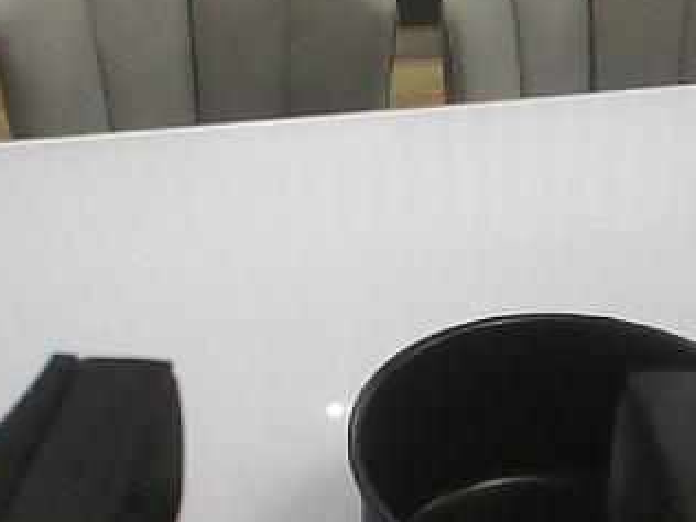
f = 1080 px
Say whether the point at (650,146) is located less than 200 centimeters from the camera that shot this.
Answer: Yes.
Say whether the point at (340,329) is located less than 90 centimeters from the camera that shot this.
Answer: Yes.
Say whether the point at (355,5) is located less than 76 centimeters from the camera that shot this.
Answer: No.
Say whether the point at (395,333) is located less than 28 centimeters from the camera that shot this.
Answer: No.
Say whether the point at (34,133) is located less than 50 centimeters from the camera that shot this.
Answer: No.
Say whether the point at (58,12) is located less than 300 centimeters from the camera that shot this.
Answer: Yes.
